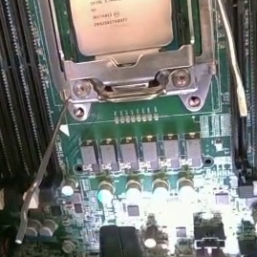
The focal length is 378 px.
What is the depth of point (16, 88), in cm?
18.9
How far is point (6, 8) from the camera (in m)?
0.178
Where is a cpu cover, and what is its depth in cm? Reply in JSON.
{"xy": [130, 63], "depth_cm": 16.9}
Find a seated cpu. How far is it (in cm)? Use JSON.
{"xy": [118, 1], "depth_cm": 15.9}
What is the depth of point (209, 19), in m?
0.159
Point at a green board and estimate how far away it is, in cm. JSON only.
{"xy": [163, 136], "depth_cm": 18.2}
